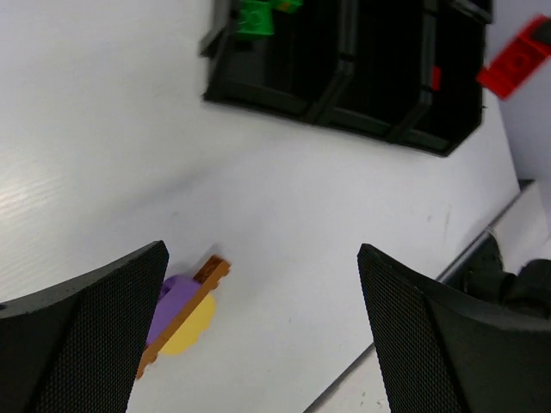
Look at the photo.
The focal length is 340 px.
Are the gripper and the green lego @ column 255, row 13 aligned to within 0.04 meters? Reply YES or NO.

YES

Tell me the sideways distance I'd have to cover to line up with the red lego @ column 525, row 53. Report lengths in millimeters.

210 millimeters right

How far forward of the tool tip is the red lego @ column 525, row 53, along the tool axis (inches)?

7.7 inches

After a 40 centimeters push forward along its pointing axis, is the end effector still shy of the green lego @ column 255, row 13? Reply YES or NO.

NO

